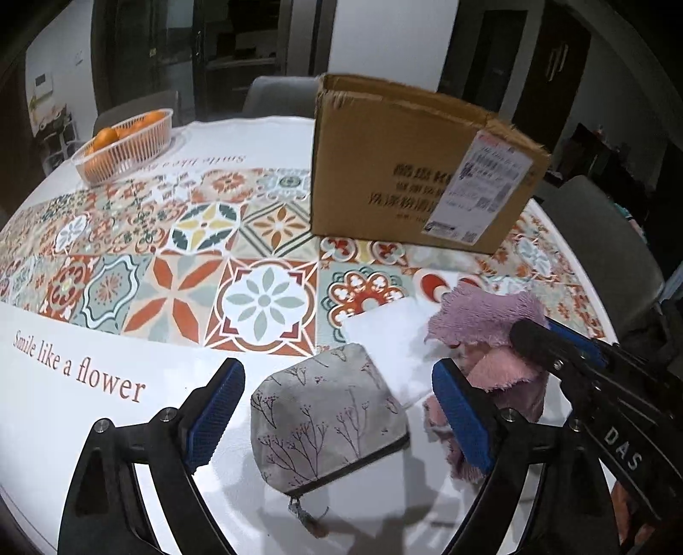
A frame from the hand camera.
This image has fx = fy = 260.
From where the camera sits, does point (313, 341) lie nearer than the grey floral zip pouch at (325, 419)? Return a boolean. False
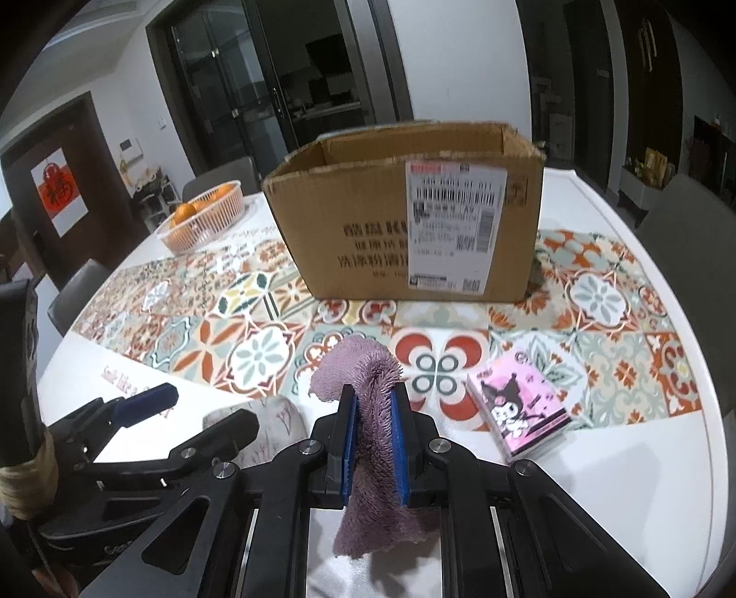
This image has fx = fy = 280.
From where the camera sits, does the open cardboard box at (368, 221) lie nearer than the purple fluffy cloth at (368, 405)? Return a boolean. False
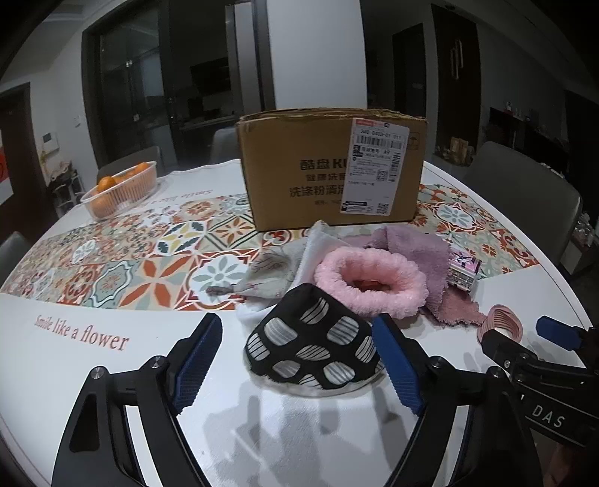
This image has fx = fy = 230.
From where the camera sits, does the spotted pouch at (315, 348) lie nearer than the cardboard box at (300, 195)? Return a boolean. True
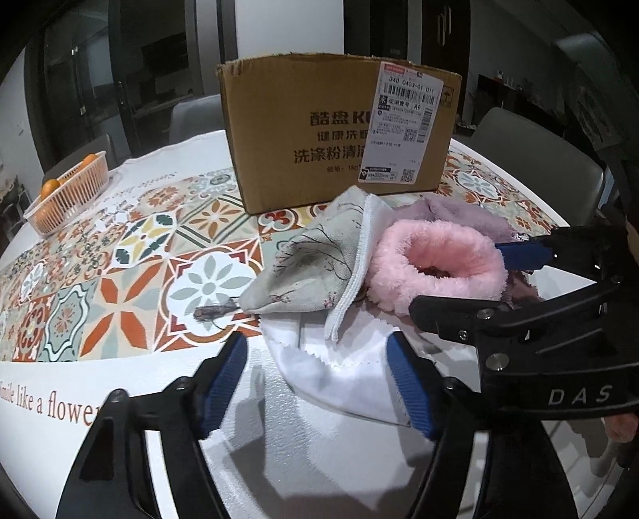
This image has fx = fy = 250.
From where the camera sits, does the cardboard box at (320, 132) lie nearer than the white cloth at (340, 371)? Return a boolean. False
